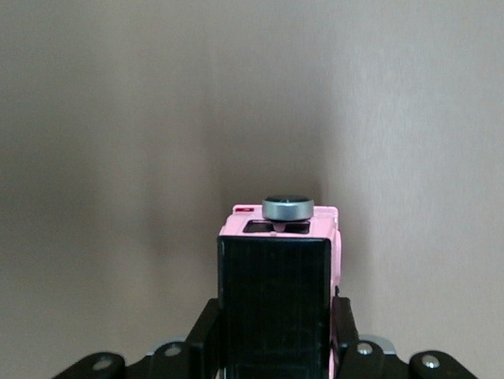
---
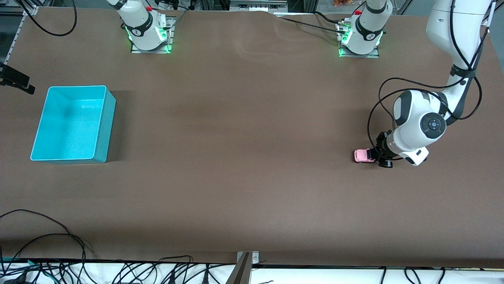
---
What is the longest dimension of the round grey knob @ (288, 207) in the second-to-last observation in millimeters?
19 mm
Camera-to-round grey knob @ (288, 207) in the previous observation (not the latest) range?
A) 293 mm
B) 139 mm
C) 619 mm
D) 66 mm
B) 139 mm
